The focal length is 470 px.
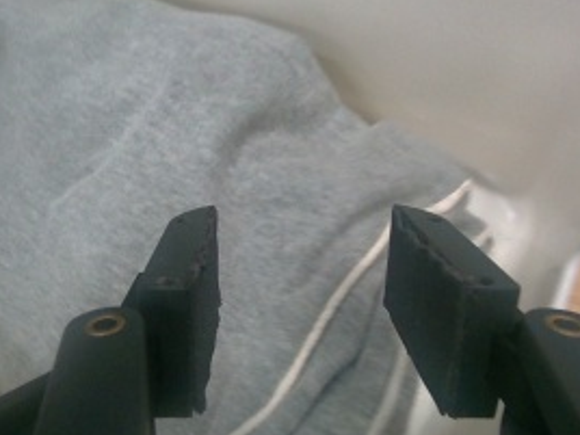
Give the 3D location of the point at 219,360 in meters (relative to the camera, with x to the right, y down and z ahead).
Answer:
(-0.020, 0.040, 0.131)

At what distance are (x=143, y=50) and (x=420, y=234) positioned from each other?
0.466ft

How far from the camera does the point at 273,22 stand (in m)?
0.206

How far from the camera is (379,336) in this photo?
0.117 metres

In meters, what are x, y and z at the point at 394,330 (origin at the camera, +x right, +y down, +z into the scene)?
(0.025, 0.028, 0.117)

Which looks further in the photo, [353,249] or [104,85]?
[104,85]

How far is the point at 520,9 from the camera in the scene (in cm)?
15.2

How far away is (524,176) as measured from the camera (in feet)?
0.651

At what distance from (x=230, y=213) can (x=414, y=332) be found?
7.7cm

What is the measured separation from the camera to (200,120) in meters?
0.163

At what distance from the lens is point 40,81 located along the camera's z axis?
0.576 feet

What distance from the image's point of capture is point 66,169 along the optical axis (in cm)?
16.7

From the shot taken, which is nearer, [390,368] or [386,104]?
[390,368]

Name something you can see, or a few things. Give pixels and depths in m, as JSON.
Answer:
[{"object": "garment", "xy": [109, 139], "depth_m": 0.166}, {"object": "bin wall", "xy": [507, 55], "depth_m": 0.165}]

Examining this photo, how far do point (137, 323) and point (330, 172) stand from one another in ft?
0.324

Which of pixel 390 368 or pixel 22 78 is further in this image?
pixel 22 78

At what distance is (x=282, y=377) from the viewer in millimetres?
116

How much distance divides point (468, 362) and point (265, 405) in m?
0.056
